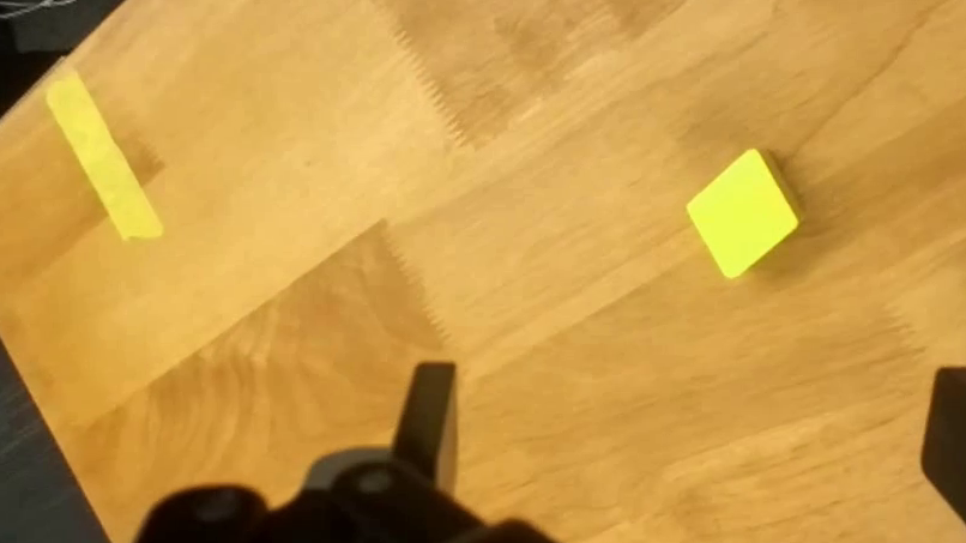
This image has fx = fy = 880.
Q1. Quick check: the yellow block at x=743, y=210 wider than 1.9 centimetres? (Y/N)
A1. Y.

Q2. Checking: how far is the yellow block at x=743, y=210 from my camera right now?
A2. Around 28.0 centimetres.

